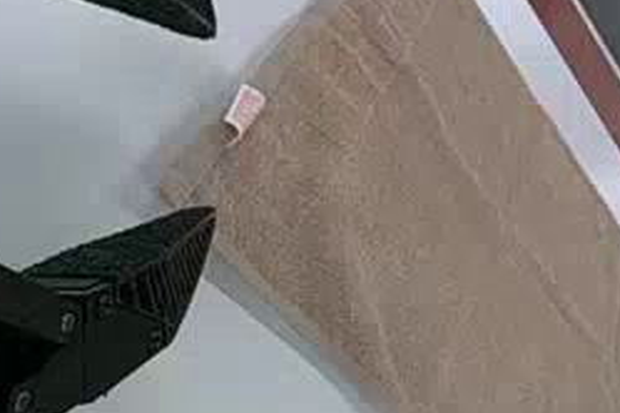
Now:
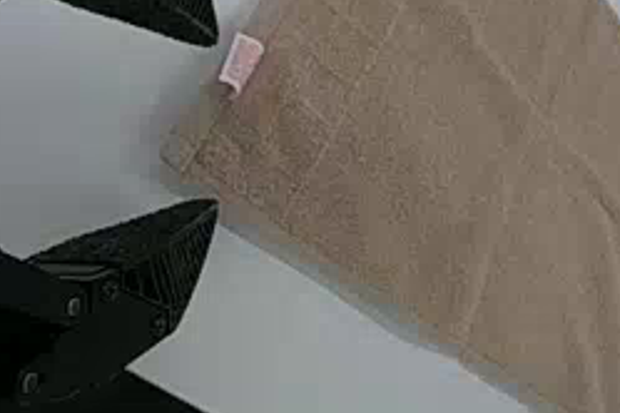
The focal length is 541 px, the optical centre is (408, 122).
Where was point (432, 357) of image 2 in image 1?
out of view
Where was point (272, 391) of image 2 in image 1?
out of view
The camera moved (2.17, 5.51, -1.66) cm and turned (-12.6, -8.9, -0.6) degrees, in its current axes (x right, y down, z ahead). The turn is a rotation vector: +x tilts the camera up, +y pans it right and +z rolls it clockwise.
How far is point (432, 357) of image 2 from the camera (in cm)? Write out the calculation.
In image 1: out of view, so can't triangulate
Estimated depth ≈ 32.8 cm
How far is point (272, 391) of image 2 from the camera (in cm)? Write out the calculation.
In image 1: out of view, so can't triangulate
Estimated depth ≈ 26.6 cm
